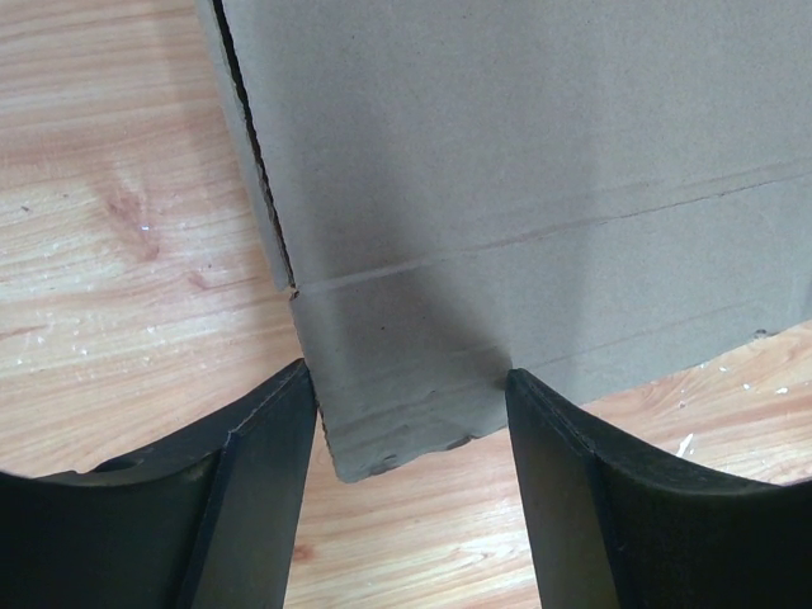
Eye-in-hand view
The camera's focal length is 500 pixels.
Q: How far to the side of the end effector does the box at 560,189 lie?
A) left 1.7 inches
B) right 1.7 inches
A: B)
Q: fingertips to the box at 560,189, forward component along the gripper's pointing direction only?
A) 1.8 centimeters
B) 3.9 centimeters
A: B)
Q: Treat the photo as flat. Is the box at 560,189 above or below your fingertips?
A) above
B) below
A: A)
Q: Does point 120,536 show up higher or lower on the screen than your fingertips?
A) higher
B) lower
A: B)
